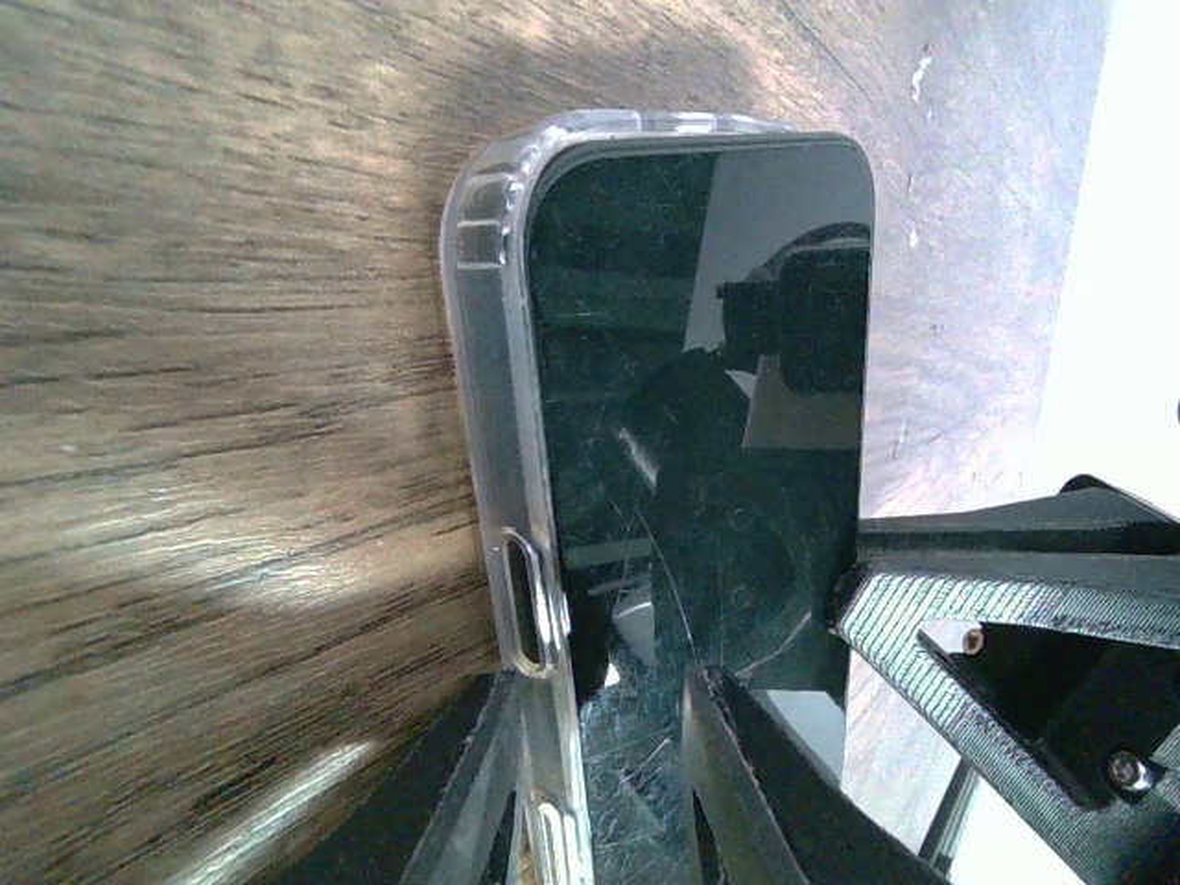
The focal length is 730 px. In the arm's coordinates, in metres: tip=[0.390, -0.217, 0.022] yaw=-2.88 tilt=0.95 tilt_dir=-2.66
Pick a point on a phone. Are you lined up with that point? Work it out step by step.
Phone: pixel (701, 369)
Going straight down, the gripper lands at: (601, 711)
Error right in the image: about 0.019 m
Error up in the image: about 0.043 m
Image right, in the arm's axes = (cos(yaw), sin(yaw)) = (cos(-2.88), sin(-2.88)) = (-0.966, -0.259)
Image up, in the arm's axes = (-sin(yaw), cos(yaw)) = (0.259, -0.966)
Move = error right * image right + error up * image up = 0.019 * (-0.966, -0.259) + 0.043 * (0.259, -0.966) = (-0.007, -0.046) m
Goal = tip + move = (0.390, -0.217) + (-0.007, -0.046) = (0.383, -0.263) m
Length of the move = sqrt((-0.007)^2 + (-0.046)^2) = 0.047 m
Lined up (within 0.02 m)? 0.047 >= 0.02, so no
